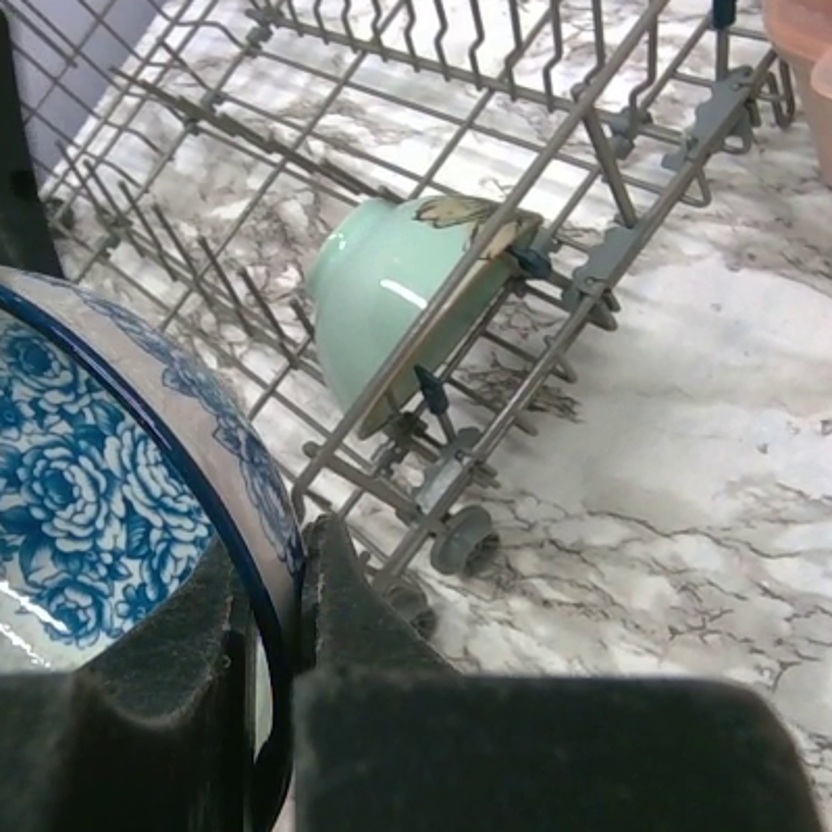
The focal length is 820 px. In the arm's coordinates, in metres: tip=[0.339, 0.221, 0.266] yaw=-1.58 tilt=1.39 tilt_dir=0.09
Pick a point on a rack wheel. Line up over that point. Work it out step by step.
Rack wheel: at (471, 539)
Going straight down, the gripper lands at: (613, 715)
Offset right in the image ≈ -0.042 m
Offset up in the image ≈ 0.076 m
Image right, in the arm's axes = (cos(yaw), sin(yaw)) = (cos(-1.58), sin(-1.58)) = (-0.009, -1.000)
Image up, in the arm's axes = (-sin(yaw), cos(yaw)) = (1.000, -0.009)
Move = offset right × image right + offset up × image up = -0.042 × (-0.009, -1.000) + 0.076 × (1.000, -0.009) = (0.076, 0.041) m
New position = tip + move = (0.339, 0.221) + (0.076, 0.041) = (0.415, 0.262) m
Length of the move = √(0.076² + 0.041²) = 0.086 m
Lined up already (within 0.02 m)? 0.086 ≥ 0.02, so no
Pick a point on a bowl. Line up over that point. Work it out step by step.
Bowl: at (377, 273)
Going straight down, the gripper lands at: (613, 715)
Offset right in the image ≈ -0.029 m
Offset up in the image ≈ 0.145 m
Image right, in the arm's axes = (cos(yaw), sin(yaw)) = (cos(-1.58), sin(-1.58)) = (-0.009, -1.000)
Image up, in the arm's axes = (-sin(yaw), cos(yaw)) = (1.000, -0.009)
Move = offset right × image right + offset up × image up = -0.029 × (-0.009, -1.000) + 0.145 × (1.000, -0.009) = (0.145, 0.028) m
New position = tip + move = (0.339, 0.221) + (0.145, 0.028) = (0.484, 0.249) m
Length of the move = √(0.145² + 0.028²) = 0.148 m
Lined up already (within 0.02 m)? 0.148 ≥ 0.02, so no
